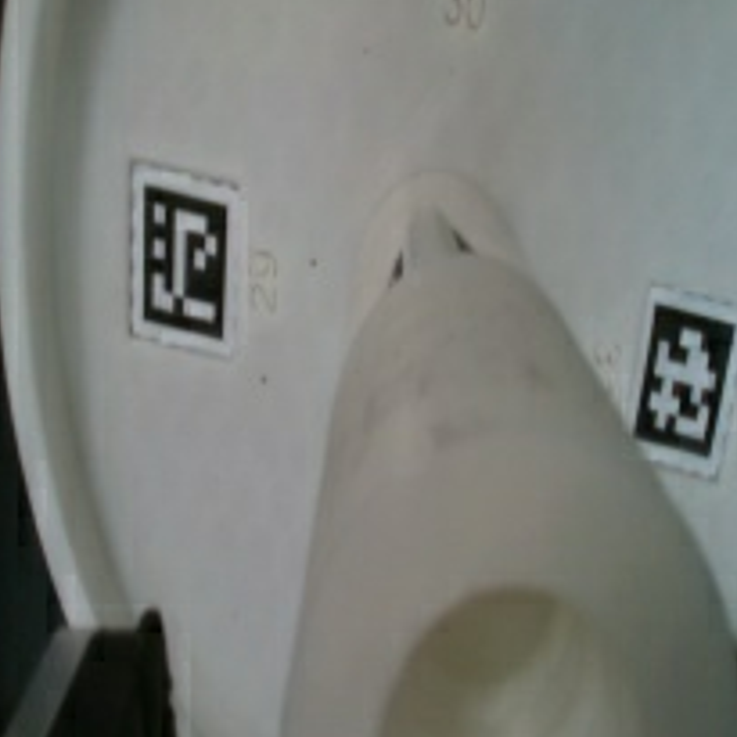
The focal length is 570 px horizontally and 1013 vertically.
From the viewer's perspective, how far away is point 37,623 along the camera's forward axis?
0.165 m

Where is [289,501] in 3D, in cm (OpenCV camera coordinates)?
(-2.2, 2.0, 15.5)

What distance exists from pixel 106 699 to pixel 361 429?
37 millimetres

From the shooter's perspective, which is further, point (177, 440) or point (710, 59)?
point (177, 440)

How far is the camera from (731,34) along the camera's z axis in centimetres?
13.0

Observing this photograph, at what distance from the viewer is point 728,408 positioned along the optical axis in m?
0.145

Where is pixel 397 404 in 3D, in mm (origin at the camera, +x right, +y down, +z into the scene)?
(3, 2, 58)

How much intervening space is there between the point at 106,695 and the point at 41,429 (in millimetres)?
94

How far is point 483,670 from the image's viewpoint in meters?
0.075

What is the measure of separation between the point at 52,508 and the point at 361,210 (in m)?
0.091

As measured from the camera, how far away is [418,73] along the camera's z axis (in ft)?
0.444

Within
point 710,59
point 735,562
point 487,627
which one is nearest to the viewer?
point 487,627

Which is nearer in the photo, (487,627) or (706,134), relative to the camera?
(487,627)

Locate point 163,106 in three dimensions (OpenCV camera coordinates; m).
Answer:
(-0.050, -0.036, 0.139)

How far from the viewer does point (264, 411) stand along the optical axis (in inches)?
5.94

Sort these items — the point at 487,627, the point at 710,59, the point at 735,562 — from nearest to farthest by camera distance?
the point at 487,627, the point at 710,59, the point at 735,562

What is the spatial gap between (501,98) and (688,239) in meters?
0.050

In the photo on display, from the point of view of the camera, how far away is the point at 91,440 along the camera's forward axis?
0.155m

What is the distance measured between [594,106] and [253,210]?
0.275ft

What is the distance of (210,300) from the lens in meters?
0.146

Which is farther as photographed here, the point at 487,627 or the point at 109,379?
the point at 109,379

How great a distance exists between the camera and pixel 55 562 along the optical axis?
0.149 metres
